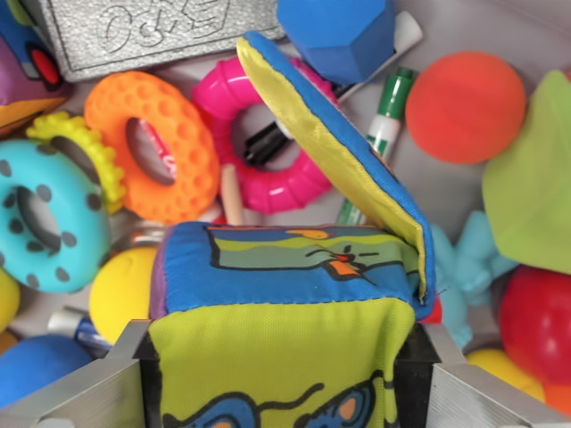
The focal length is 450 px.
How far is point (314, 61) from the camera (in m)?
0.23
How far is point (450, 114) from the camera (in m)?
0.23
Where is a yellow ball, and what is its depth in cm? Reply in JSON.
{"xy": [119, 296], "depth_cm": 25.1}
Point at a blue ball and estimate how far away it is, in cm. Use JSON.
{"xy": [40, 360], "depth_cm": 27.8}
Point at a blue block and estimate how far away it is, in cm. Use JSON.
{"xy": [343, 37], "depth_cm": 20.9}
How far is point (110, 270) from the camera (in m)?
0.26
